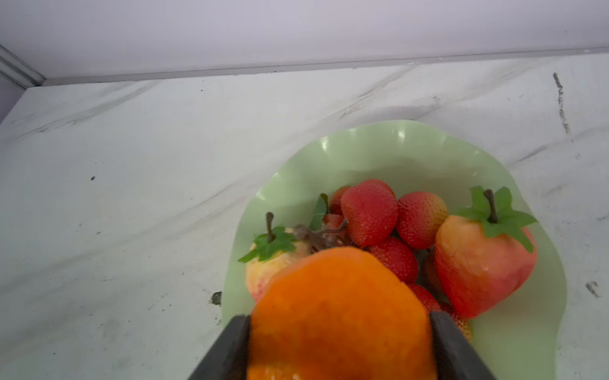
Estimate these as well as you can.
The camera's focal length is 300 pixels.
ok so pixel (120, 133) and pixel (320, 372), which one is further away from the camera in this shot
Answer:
It would be pixel (120, 133).
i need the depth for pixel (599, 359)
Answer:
0.197 m, roughly.
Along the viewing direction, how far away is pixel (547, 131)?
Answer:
It's about 0.260 m away.
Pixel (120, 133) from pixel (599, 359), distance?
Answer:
Somewhere around 0.560 m.
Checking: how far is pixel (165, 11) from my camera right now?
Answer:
It's roughly 0.412 m from the lens.
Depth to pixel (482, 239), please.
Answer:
Approximately 0.164 m.
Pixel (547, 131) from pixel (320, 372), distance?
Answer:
~0.304 m
